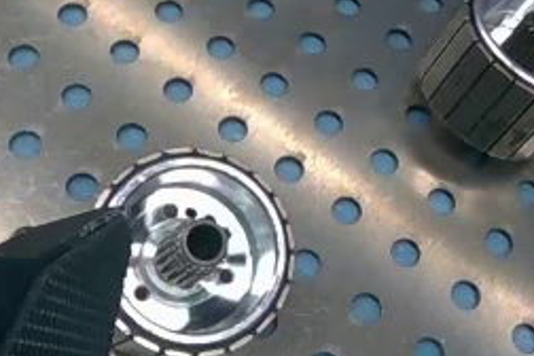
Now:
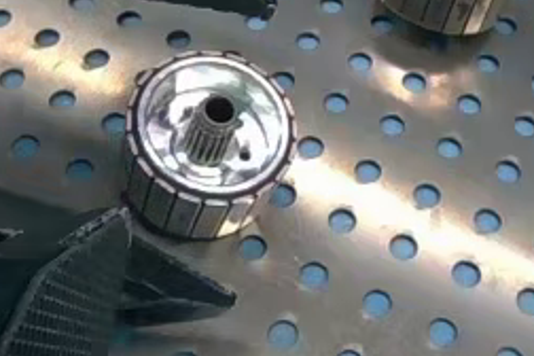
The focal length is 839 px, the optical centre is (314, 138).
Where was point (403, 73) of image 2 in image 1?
[431, 185]
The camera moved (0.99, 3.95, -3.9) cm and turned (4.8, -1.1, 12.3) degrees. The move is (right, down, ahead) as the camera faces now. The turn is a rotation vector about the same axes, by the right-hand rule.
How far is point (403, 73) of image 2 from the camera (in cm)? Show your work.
Match in image 1: (431, 185)
Lens distortion: small
Without the rotation = (431, 185) rotated by (-4.8, 1.1, -12.3) degrees = (463, 228)
Disparity in y = 228 - 73 = 155 px
Pixels from centre = 228 - 138 = 90 px
Depth = (focal length * move down - pixels from centre * move ahead) / disparity = (839 * 3.95 - 90 * (-3.9)) / 155 = (3314.05 - (-351)) / 155 = 3665.05 / 155 = 23.6 cm
